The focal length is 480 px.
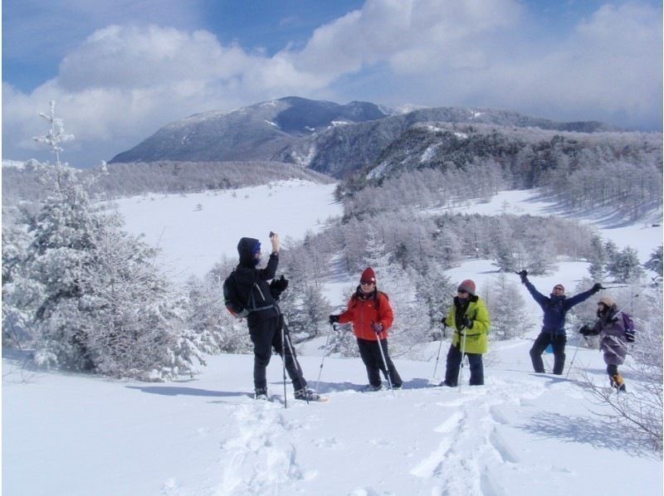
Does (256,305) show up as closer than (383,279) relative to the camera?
Yes

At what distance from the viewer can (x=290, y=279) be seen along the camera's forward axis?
153 ft

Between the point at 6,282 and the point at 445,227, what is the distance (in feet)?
220

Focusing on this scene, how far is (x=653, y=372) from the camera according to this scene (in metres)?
5.09

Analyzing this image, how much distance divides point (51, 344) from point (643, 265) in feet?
190

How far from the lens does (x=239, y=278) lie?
19.1 feet

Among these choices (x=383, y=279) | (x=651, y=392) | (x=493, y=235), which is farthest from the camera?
(x=493, y=235)

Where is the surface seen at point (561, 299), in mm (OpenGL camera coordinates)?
(4047, -915, -8516)

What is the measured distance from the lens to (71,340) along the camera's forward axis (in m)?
8.35

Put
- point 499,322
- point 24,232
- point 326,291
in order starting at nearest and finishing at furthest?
point 24,232 → point 499,322 → point 326,291

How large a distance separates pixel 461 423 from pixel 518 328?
129ft

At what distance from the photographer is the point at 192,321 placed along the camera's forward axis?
442 inches

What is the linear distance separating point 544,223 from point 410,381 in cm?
7541

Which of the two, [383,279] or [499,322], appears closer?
[383,279]

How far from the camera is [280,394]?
6625 mm

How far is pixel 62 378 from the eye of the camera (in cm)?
734

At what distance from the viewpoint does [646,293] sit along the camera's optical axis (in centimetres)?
852

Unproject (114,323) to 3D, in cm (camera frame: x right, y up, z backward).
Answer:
(-374, -129, -829)

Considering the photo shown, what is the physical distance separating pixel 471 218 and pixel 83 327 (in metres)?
76.1

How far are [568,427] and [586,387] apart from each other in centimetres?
162

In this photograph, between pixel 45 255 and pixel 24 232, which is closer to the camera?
pixel 45 255

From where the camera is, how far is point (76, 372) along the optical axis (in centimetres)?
835

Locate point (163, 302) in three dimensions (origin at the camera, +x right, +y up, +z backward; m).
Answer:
(-2.98, -0.96, -8.57)
